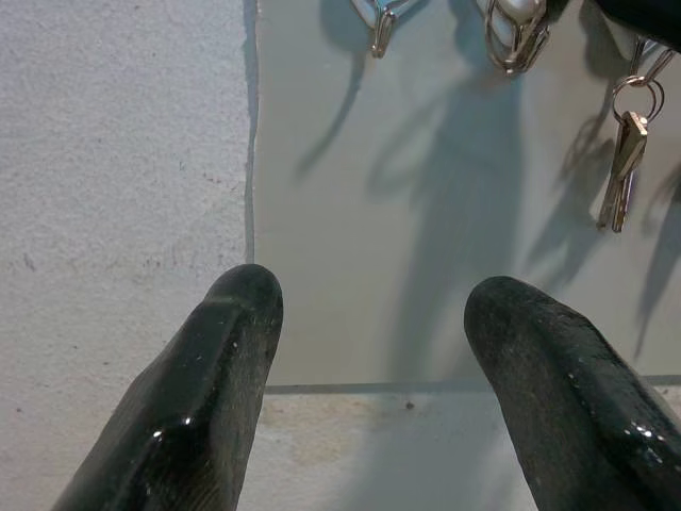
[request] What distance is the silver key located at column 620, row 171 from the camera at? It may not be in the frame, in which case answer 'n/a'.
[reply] About 0.195 metres from the camera.
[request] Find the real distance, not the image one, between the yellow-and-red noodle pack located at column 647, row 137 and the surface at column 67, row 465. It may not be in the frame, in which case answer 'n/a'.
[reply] n/a
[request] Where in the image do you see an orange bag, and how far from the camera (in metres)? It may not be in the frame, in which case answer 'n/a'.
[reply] n/a
